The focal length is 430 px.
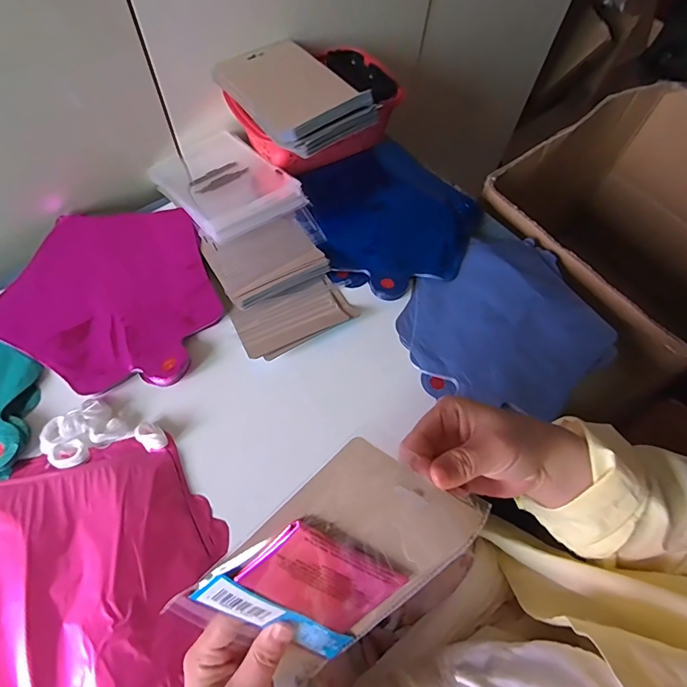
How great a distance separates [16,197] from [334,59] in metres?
0.464

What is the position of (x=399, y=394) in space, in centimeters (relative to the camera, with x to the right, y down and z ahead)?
(5.8, 5.3, 44.7)

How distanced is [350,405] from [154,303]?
0.794 feet

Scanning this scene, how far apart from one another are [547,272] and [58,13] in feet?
2.267

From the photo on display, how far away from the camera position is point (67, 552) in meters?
0.361

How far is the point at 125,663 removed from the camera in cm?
32.3

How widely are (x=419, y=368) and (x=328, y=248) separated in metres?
0.188

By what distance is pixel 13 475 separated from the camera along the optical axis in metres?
0.389

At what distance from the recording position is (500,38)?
1.132 m

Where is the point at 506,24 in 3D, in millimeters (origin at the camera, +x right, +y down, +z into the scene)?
(416, -814, 1101)

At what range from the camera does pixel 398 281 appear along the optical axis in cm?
51.2

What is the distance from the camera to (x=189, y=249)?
0.508 m

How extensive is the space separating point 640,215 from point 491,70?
58.5 cm

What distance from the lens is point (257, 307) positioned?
474 millimetres

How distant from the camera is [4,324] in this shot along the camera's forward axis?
1.501 ft

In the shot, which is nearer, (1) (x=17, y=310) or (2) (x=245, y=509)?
(2) (x=245, y=509)

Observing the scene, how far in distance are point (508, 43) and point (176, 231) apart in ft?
3.596

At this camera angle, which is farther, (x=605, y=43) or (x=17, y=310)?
(x=605, y=43)

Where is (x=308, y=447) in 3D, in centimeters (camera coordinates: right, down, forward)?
(-3.4, 10.2, 42.5)

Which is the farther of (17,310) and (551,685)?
(17,310)

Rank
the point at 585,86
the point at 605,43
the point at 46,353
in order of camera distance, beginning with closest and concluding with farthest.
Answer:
1. the point at 46,353
2. the point at 605,43
3. the point at 585,86

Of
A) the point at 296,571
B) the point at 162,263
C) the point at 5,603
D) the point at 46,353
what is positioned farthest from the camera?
the point at 162,263

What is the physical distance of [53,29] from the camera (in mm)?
538
